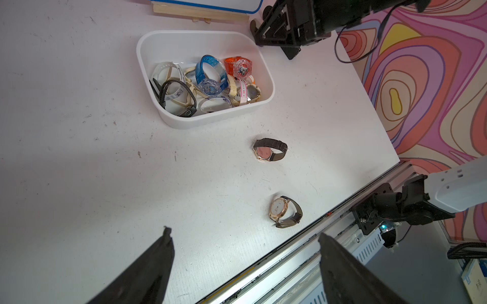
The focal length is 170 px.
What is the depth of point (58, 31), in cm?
28.6
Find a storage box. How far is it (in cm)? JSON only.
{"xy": [180, 46], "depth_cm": 33.6}
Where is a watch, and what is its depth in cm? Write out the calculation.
Location: (279, 205)
Opposite edges: (277, 198), (292, 225)
Span in the image = sqrt((292 - 277)^2 + (225 - 198)^2) = 31 px
True span: about 6.0 cm
Distance from the camera = focal length * true span / span in the image = 170 * 6.0 / 31 = 32.9 cm
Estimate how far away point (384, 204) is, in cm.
43.1
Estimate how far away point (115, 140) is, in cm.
27.4
